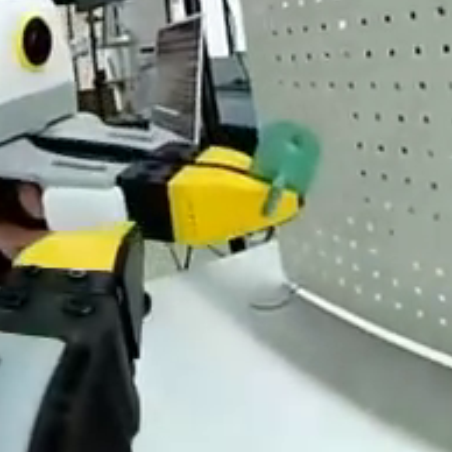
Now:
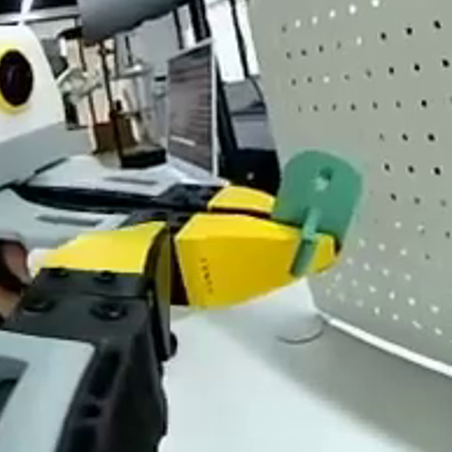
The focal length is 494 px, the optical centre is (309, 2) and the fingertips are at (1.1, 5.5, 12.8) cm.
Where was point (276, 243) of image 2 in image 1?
[250, 193]
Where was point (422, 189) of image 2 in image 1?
[390, 167]
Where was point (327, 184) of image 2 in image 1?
[296, 149]
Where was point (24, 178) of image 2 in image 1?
[37, 129]
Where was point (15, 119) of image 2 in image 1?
[34, 77]
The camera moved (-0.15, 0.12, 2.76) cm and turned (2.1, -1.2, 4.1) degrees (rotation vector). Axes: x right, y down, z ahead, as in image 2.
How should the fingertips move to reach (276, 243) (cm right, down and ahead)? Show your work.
Same point in image 1: (250, 193)
Lens distortion: too large to triangulate
Depth ≈ 14.9 cm
Right of the camera ≈ -1.1 cm
Down from the camera ≈ 8.0 cm
From the fingertips = (right, down, depth) - fingertips = (-1.1, 8.0, 14.9) - (1.1, 5.5, 12.8) = (-2.2, 2.5, 2.1) cm
Between the fingers? no
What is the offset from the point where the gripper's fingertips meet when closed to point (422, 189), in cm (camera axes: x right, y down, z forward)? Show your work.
Same point in image 1: (390, 167)
Lens distortion: too large to triangulate
Depth ≈ 34.3 cm
Right of the camera ≈ 8.5 cm
Down from the camera ≈ 14.0 cm
From the fingertips = (right, down, depth) - fingertips = (8.5, 14.0, 34.3) - (1.1, 5.5, 12.8) = (7.4, 8.5, 21.5) cm
Between the fingers? no
